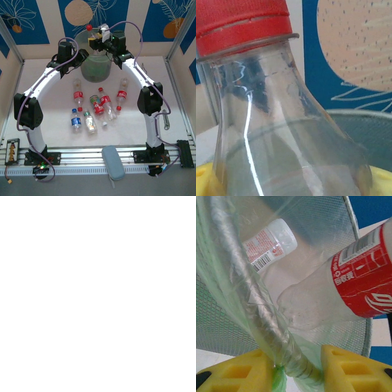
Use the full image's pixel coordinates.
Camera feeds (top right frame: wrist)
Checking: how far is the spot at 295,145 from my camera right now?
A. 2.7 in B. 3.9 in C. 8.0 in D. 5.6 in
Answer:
A
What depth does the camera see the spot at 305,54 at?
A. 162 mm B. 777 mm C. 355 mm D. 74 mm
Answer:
C
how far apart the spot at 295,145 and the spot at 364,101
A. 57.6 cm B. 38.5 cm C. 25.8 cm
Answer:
C
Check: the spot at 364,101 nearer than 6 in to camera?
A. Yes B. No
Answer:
B
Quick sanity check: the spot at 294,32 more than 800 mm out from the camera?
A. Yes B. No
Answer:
B
